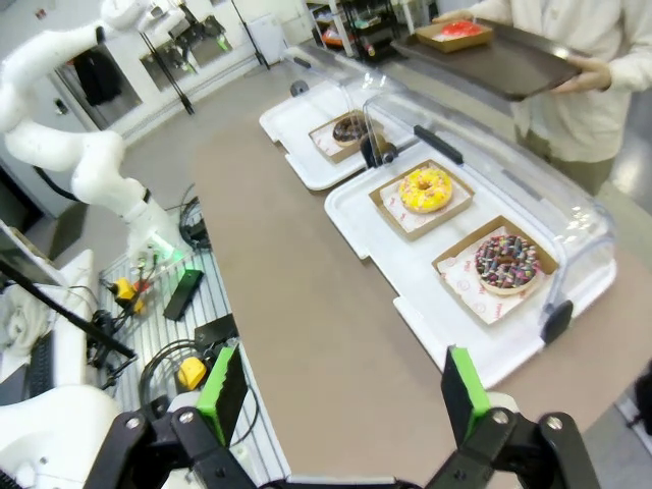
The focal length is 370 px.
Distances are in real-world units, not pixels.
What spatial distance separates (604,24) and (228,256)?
0.850 meters

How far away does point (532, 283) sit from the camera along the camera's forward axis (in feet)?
1.469

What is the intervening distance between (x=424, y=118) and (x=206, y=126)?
10.730 ft

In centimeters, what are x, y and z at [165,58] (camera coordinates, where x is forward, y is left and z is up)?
(346.6, 180.4, 218.1)

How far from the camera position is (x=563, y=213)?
0.330m

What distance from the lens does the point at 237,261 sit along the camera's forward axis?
2.360 ft

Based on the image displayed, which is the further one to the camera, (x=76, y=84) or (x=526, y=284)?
(x=76, y=84)

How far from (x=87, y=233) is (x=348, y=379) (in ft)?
11.198

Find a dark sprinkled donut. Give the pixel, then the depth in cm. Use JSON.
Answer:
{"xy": [506, 261], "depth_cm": 47.2}

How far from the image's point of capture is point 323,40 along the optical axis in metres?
3.378

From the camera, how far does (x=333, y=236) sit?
670mm

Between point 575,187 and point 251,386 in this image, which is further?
point 251,386

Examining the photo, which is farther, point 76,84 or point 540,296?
point 76,84

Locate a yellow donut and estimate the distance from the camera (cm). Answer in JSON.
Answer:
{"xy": [424, 186], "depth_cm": 62.5}

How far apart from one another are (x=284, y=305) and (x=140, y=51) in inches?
158.88

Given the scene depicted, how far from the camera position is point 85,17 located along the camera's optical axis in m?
2.632

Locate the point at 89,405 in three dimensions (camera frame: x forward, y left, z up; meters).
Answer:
(0.334, 0.270, -0.174)

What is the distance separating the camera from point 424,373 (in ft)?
1.524

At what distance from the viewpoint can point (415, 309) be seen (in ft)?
1.697
